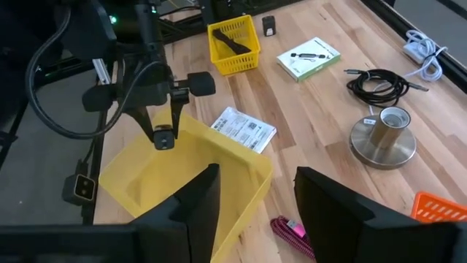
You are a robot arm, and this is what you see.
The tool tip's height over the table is 296mm.
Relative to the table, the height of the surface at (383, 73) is 19mm.
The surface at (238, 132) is 16mm above the table.
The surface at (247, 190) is 0mm above the table.
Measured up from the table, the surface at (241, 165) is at 0mm.
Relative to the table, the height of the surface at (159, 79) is 209mm.
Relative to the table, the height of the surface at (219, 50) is 17mm.
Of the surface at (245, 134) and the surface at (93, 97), the surface at (93, 97) is higher.
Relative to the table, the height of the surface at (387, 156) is 17mm.
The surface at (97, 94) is 196mm above the table.
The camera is 397mm above the table.
